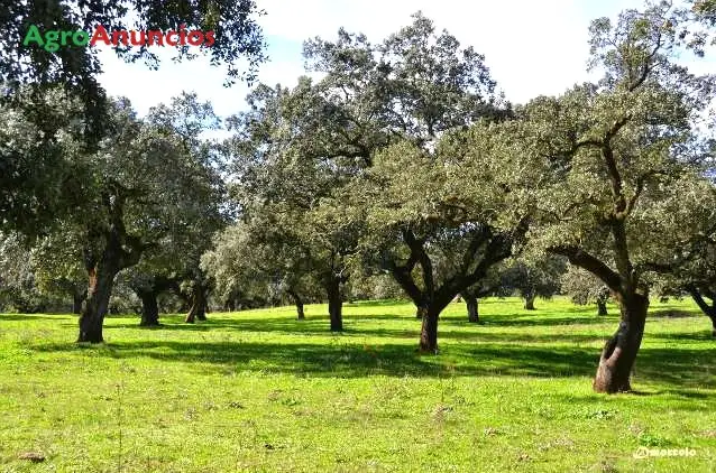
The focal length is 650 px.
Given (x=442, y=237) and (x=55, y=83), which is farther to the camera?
(x=442, y=237)

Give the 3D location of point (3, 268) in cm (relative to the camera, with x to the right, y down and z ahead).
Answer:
(-2583, 233, 4710)

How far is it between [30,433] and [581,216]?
15.7 m

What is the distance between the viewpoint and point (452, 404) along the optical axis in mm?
18707

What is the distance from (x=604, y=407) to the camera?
18364 millimetres

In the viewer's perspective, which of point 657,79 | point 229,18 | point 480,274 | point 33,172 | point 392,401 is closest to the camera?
point 33,172

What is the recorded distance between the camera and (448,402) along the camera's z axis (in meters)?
19.0

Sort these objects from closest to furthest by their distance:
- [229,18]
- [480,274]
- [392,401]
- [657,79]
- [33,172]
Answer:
[33,172] → [229,18] → [392,401] → [657,79] → [480,274]

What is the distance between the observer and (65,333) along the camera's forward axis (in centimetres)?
4232

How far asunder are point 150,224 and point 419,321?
38.4 metres

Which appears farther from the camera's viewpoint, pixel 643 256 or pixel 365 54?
pixel 365 54

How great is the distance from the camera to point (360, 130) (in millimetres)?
31870

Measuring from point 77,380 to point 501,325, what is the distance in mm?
44848

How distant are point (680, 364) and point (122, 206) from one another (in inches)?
1148

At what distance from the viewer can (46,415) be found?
1607 centimetres

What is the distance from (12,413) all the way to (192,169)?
19.1 m

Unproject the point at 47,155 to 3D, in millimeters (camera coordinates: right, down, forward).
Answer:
(-5559, -1458, 11561)

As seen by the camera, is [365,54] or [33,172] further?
[365,54]

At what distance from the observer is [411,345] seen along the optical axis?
3738 centimetres

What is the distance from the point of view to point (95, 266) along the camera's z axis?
126ft

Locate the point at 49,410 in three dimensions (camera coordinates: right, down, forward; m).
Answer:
(-7.95, 4.50, 16.66)

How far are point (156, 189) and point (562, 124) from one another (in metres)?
20.6

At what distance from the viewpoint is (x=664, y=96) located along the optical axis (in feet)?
61.3
